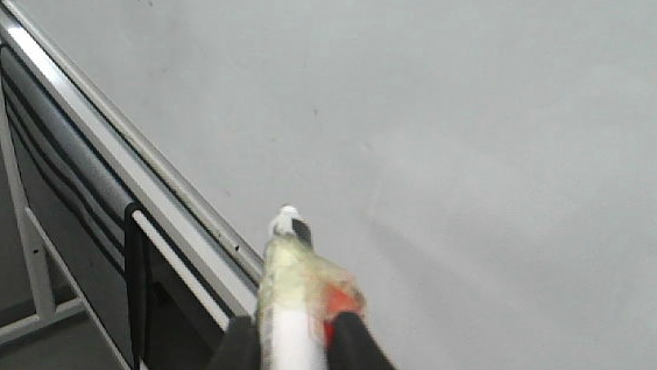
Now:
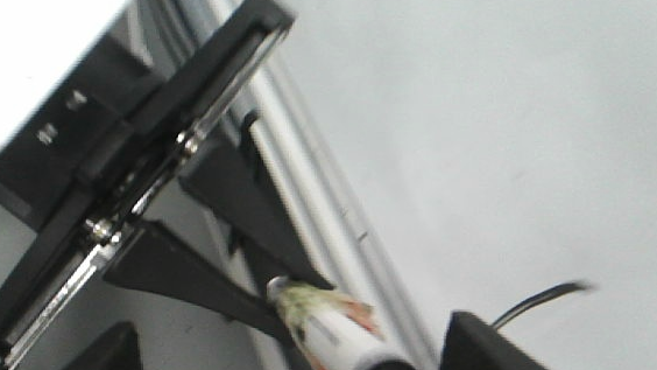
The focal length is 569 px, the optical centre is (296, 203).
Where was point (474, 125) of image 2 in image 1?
[283, 91]
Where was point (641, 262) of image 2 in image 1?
[397, 123]
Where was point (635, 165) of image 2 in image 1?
[372, 55]
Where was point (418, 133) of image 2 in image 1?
[252, 122]
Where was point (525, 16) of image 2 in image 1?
out of view
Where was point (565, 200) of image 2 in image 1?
[347, 109]
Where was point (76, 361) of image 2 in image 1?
on the gripper
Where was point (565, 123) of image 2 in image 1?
[330, 52]
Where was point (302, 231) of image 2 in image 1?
[191, 287]
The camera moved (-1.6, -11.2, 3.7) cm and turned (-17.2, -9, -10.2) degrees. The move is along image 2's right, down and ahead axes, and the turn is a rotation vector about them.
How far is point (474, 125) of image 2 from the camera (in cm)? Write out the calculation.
Match in image 1: (283, 91)
Lens distortion: small
With the camera's turn undone = (283, 91) rotated by (17.2, 9, 10.2) degrees = (416, -98)
Parallax in y = -98 − 125 = -223 px
Pixels from centre = -98 − 203 = -301 px
Depth = (focal length × move down − pixels from centre × move ahead) ÷ parallax = (569 × (-11.2) − (-301) × 3.7) ÷ (-223) = (-6372.8 − (-1113.7)) ÷ (-223) = -5259.1 ÷ (-223) = 23.6 cm
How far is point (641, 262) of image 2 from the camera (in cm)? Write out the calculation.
Match in image 1: (397, 123)
Lens distortion: small
With the camera's turn undone = (397, 123) rotated by (17.2, 9, 10.2) degrees = (538, -41)
Parallax in y = -41 − 262 = -303 px
Pixels from centre = -41 − 203 = -244 px
Depth = (focal length × move down − pixels from centre × move ahead) ÷ parallax = (569 × (-11.2) − (-244) × 3.7) ÷ (-303) = (-6372.8 − (-902.8)) ÷ (-303) = -5470 ÷ (-303) = 18.1 cm
